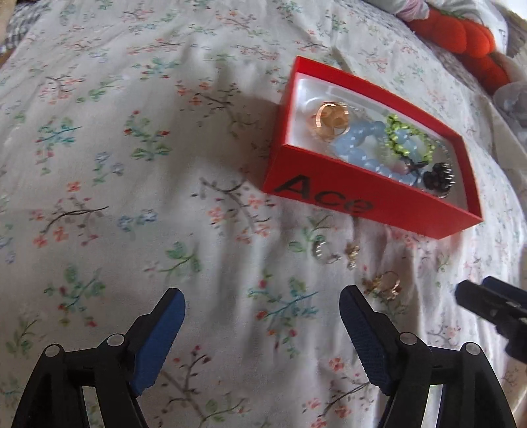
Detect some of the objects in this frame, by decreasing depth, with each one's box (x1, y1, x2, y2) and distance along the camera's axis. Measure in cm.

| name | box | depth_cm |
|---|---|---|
| gold earring | [345, 243, 360, 270] | 17.3 |
| gold earring | [313, 237, 342, 264] | 16.7 |
| gold earring | [362, 271, 402, 301] | 16.7 |
| green bead bracelet | [385, 114, 435, 163] | 15.8 |
| black hair clip | [423, 163, 456, 197] | 15.5 |
| gold ring | [315, 101, 350, 141] | 15.1 |
| blue bead bracelet | [331, 120, 420, 186] | 14.8 |
| red box | [263, 57, 483, 239] | 14.1 |

